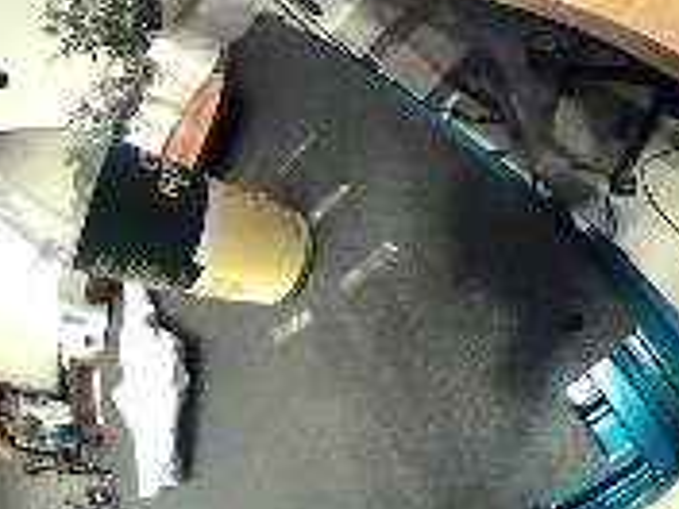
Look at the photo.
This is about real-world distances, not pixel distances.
Measured point to point, the spot at pixel (430, 183) and the spot at pixel (511, 194) are 50 mm apart.
Seen from the camera, the spot at pixel (430, 183) lies at a depth of 168 mm.
Comparing the spot at pixel (214, 79) with the spot at pixel (476, 237), the object at greater depth is the spot at pixel (214, 79).
